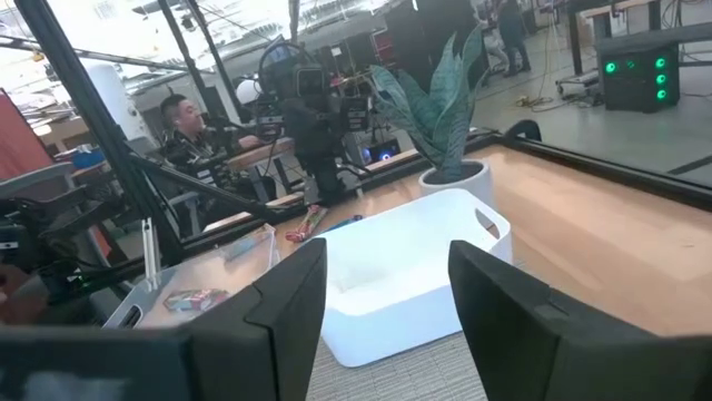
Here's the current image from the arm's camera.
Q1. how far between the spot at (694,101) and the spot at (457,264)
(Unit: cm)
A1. 401.2 centimeters.

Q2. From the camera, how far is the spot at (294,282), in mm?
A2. 76 millimeters.

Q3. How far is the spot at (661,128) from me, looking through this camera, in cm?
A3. 267.8 centimeters.

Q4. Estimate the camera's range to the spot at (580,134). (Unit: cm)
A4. 307.8 centimeters.

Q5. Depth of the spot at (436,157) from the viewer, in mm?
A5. 465 millimeters.

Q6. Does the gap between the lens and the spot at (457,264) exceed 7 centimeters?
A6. Yes.

